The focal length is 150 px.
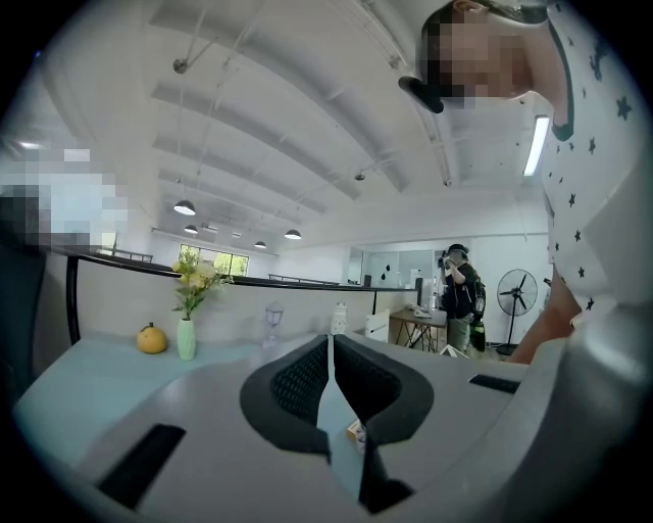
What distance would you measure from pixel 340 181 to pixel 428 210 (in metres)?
1.969

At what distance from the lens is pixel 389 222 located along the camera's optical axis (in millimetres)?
3266

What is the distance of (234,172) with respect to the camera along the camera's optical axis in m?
2.611

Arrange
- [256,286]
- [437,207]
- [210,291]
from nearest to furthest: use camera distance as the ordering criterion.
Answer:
[210,291]
[256,286]
[437,207]

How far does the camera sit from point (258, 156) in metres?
2.439

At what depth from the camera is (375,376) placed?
65 mm

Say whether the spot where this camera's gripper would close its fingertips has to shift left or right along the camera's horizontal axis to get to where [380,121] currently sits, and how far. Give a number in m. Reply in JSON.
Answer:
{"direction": "right", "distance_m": 0.767}

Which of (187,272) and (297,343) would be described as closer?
(187,272)

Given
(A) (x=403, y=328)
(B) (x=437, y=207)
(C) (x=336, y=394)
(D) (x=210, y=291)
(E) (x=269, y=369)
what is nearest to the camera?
(E) (x=269, y=369)

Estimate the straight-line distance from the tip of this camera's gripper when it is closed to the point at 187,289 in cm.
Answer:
43.4

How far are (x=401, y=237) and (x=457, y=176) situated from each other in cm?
169.5

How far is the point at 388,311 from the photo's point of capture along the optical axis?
1.068 meters

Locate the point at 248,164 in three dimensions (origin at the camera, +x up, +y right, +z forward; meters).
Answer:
(1.905, -1.517, 2.619)

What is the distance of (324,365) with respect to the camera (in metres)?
0.094

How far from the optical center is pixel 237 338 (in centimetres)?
51.3

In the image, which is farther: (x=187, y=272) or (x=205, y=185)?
(x=205, y=185)

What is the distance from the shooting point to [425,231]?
278.7 centimetres

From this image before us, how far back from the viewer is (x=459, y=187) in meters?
2.470

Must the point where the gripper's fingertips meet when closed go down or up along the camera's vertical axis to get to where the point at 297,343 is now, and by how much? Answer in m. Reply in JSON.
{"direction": "down", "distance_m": 0.295}

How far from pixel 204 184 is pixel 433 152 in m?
4.702

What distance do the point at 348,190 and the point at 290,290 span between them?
3.089 m

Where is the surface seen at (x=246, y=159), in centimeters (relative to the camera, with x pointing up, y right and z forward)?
(193.5, -150.2, 248.3)

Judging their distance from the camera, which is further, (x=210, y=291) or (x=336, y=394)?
(x=210, y=291)

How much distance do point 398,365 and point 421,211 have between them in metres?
3.660

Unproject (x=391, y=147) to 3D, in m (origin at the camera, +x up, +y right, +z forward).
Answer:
(1.805, 1.074, 2.036)

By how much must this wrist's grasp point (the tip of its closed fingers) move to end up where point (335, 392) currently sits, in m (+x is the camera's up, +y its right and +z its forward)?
(-0.285, 0.020, 0.210)

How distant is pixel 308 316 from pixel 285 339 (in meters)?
0.181
